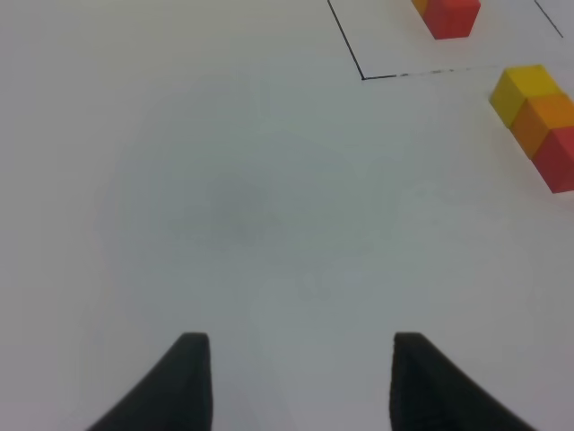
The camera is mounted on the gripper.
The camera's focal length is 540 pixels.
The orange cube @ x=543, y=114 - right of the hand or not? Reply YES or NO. YES
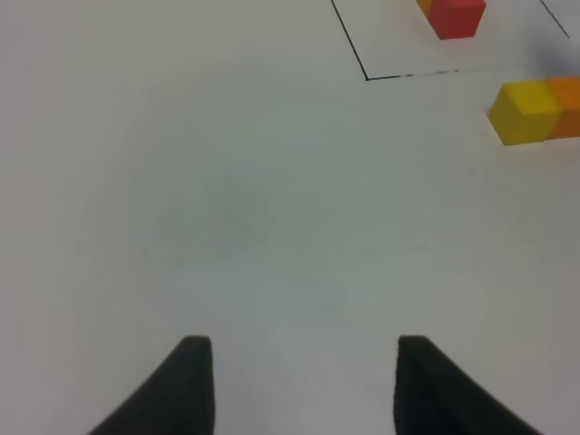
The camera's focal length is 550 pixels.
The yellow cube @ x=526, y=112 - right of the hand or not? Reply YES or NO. YES
